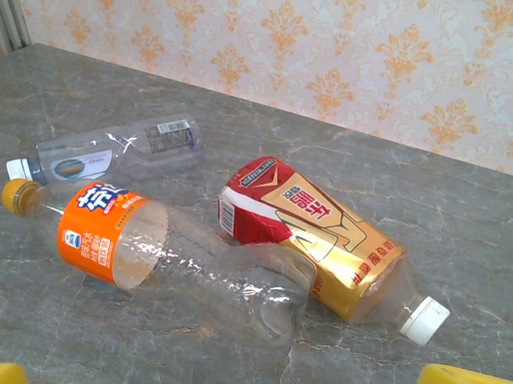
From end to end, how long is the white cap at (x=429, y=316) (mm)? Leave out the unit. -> 29
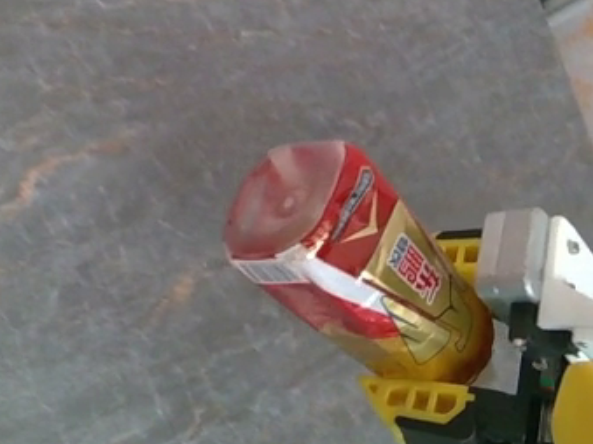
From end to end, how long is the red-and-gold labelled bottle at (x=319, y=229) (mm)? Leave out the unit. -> 147
